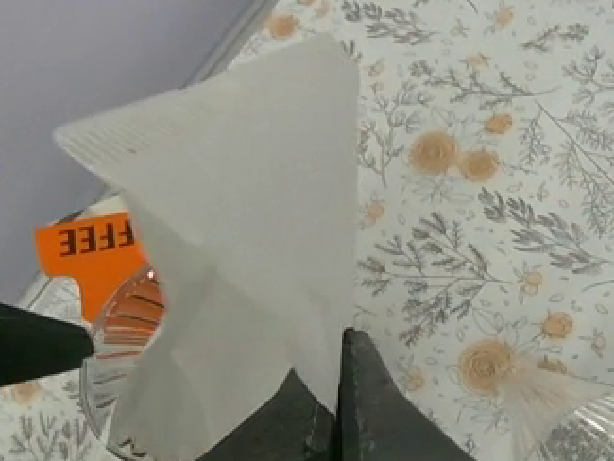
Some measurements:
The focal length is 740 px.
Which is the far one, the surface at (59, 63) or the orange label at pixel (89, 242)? The surface at (59, 63).
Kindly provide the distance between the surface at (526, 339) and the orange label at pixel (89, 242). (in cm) Around 34.5 cm.
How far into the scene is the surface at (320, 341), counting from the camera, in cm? Around 12.6 cm.
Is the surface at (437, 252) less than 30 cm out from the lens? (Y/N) N.
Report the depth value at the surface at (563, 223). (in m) Around 0.524 m.
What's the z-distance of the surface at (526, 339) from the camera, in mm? Around 499 mm.
